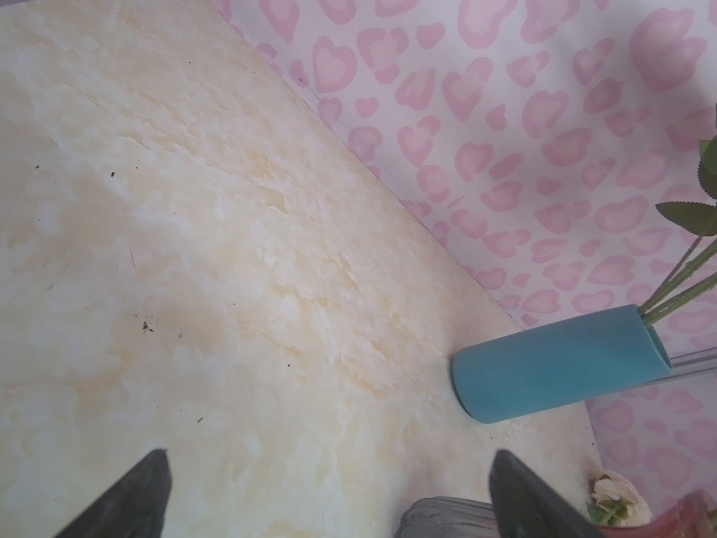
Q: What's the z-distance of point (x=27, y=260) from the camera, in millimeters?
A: The depth is 196mm.
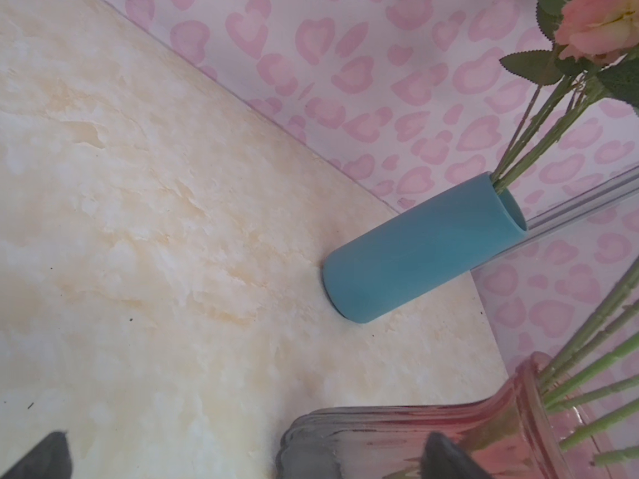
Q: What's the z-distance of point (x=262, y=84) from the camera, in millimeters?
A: The depth is 599mm.
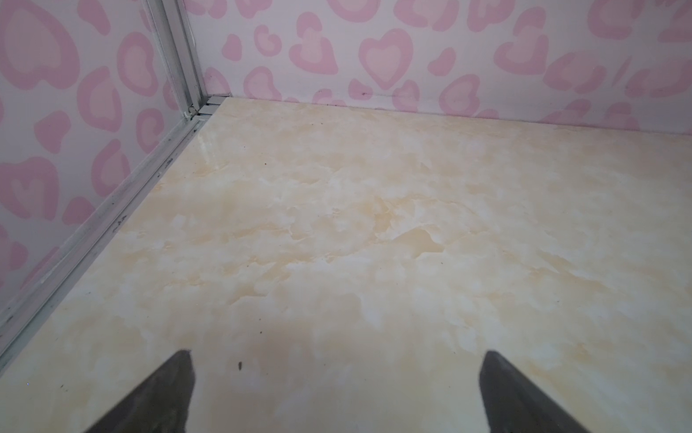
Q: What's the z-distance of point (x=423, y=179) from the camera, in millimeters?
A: The depth is 322mm.
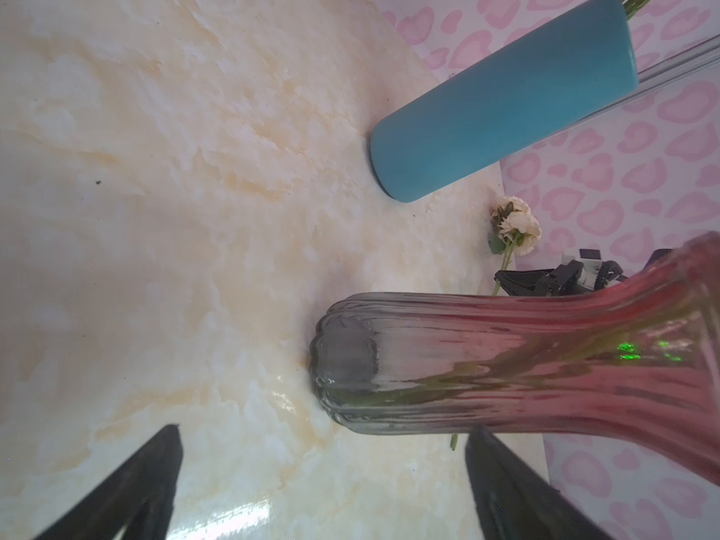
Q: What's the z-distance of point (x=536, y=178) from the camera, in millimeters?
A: The depth is 793mm.
